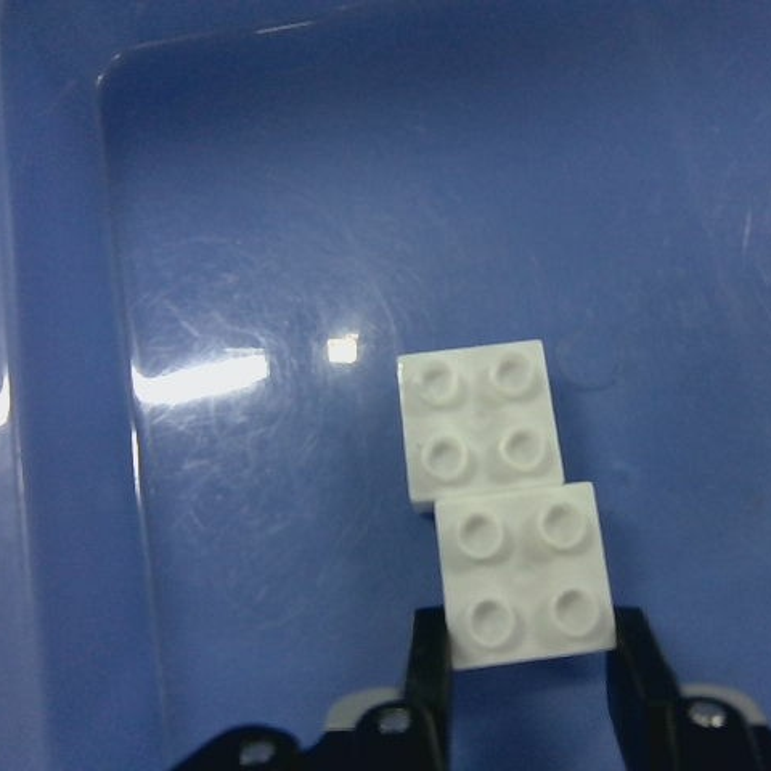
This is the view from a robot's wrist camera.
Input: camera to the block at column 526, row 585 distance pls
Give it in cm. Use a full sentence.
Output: The z-distance from the camera to the block at column 526, row 585 is 14.2 cm.
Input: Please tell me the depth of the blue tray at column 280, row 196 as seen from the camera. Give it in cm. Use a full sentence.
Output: Relative to the camera, the blue tray at column 280, row 196 sits at a depth of 19.1 cm.
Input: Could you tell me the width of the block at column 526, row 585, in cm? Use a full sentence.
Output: To fit around the block at column 526, row 585, the fingers should spread 3.1 cm.
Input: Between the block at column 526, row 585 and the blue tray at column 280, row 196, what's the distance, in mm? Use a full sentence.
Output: The direct distance between the block at column 526, row 585 and the blue tray at column 280, row 196 works out to 117 mm.
